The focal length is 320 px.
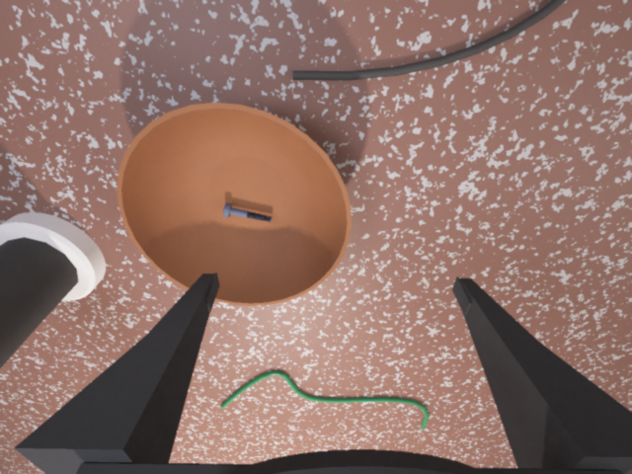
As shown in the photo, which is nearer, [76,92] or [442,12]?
[442,12]

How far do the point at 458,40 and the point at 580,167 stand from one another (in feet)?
0.455

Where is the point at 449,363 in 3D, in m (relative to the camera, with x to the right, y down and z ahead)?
(0.159, 0.151, 0.383)

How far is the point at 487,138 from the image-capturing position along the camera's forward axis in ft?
0.771

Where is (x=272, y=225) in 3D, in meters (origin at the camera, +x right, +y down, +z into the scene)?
(-0.038, -0.010, 0.277)

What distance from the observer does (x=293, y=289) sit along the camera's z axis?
0.860ft

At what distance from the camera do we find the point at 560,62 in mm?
207

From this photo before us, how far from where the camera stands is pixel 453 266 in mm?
301

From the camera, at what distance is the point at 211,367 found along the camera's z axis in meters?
0.400

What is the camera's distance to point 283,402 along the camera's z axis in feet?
1.441

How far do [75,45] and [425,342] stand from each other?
15.76 inches

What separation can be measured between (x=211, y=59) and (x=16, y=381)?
502 mm

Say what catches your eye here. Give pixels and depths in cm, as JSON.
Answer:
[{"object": "bolt", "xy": [244, 213], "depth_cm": 26.1}, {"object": "bowl", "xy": [246, 175], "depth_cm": 25.2}]

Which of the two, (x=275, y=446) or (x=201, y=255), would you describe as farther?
(x=275, y=446)

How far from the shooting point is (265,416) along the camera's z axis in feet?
1.512

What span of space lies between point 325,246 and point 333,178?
2.42 inches

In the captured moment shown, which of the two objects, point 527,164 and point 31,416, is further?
point 31,416

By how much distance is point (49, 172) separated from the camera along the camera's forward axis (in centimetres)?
25.9
